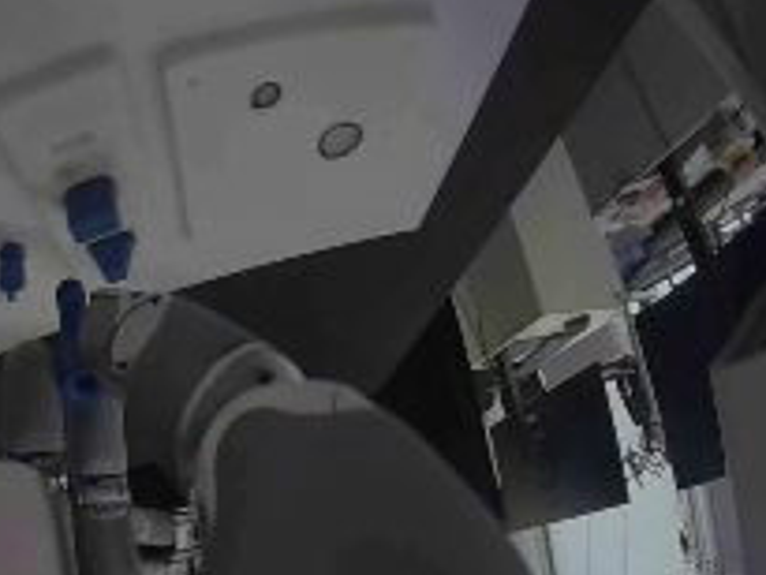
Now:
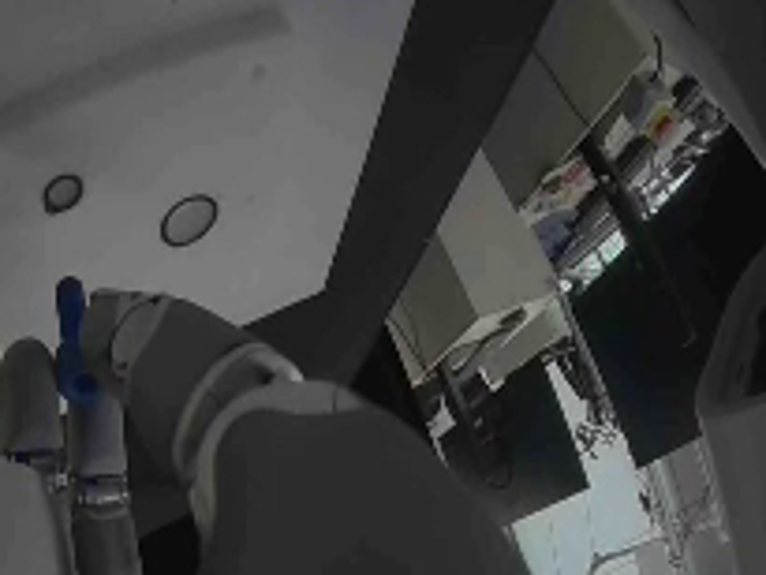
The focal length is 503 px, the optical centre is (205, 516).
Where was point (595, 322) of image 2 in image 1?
[657, 346]
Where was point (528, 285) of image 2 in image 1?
[596, 294]
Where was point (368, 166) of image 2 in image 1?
[470, 132]
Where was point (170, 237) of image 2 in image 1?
[324, 149]
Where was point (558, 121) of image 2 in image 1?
[641, 135]
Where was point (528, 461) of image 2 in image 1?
[574, 464]
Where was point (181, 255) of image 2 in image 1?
[327, 166]
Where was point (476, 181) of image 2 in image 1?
[554, 170]
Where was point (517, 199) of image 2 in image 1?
[594, 204]
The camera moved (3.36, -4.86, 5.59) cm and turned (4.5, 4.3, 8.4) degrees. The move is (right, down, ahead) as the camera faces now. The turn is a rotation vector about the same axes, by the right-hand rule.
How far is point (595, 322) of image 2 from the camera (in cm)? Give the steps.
Same point in image 1: (657, 346)
Lens distortion: too large to triangulate
Depth ~ 88.1 cm
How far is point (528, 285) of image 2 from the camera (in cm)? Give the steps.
Same point in image 1: (596, 294)
Lens distortion: too large to triangulate
Depth ~ 131.9 cm
